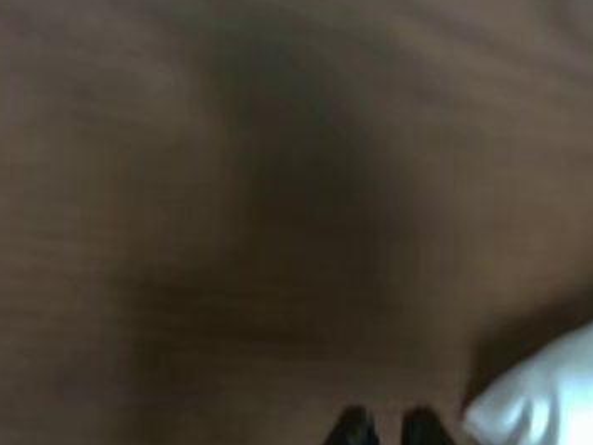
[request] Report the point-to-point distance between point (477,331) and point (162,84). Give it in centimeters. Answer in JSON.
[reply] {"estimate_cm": 13.0}
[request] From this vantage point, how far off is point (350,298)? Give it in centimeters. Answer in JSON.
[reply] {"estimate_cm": 17.1}
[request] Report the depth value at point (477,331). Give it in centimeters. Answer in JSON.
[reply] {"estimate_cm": 17.3}
